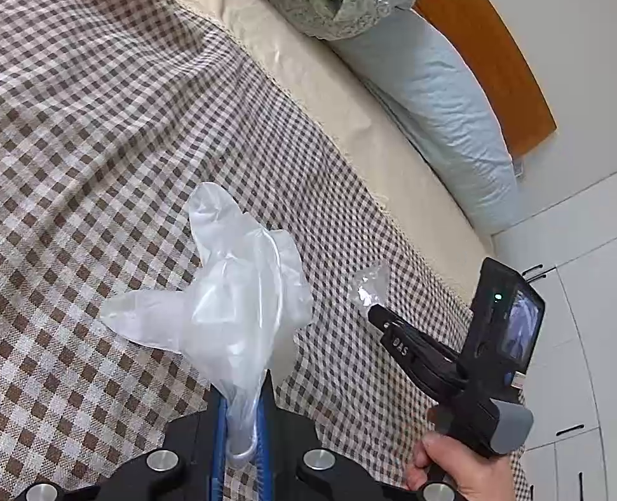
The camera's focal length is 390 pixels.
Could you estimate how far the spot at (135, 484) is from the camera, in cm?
5.9 cm

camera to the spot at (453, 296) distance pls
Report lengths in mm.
720 mm

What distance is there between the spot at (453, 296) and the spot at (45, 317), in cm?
70.4 cm

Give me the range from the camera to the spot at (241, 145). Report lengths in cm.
34.9 cm

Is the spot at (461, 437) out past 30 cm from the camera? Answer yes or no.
no

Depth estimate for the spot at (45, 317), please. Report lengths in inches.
5.6 in

